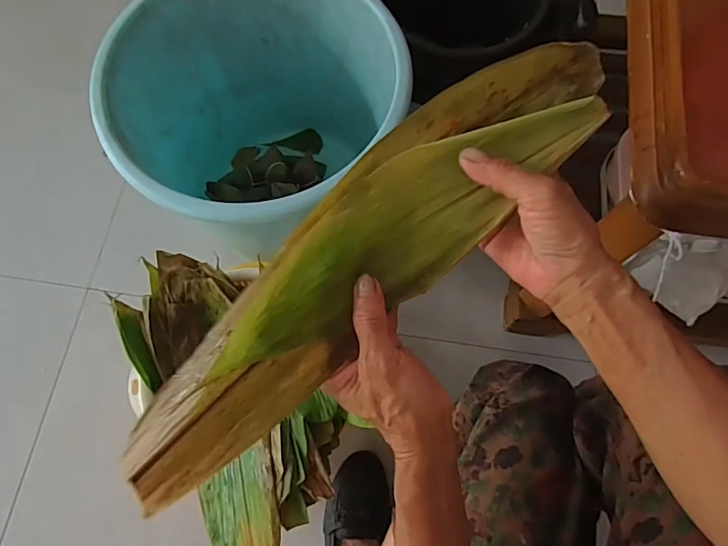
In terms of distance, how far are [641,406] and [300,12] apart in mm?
601

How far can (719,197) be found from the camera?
33.8 cm

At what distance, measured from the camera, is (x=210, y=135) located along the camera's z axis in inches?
29.38

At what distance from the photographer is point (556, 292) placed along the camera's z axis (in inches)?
12.12

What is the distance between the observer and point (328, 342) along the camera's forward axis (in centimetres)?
30.4

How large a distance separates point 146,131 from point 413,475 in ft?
1.698

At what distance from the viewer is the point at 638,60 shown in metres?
0.402

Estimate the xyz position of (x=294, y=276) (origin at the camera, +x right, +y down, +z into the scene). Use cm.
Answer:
(-4.2, 0.2, 29.7)

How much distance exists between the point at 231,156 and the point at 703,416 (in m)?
0.750

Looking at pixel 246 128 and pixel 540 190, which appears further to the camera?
pixel 246 128

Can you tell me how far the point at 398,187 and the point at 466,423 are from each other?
25.6cm

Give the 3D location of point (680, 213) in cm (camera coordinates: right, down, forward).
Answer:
(23.6, -4.5, 36.0)

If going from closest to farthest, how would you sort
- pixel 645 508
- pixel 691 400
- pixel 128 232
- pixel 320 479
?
pixel 691 400
pixel 645 508
pixel 320 479
pixel 128 232

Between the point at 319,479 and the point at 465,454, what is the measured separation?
0.590ft

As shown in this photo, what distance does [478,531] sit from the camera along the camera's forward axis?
15.50 inches

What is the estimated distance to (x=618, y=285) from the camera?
29.1 cm

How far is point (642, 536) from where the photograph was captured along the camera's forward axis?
13.01 inches

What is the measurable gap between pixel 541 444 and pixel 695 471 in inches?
5.81

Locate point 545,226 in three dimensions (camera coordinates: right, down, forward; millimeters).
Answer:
(109, -28, 290)

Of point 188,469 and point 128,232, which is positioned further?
point 128,232

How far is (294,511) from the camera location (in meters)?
0.527

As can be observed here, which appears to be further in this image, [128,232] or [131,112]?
[128,232]

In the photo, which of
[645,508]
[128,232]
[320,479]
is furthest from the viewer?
[128,232]
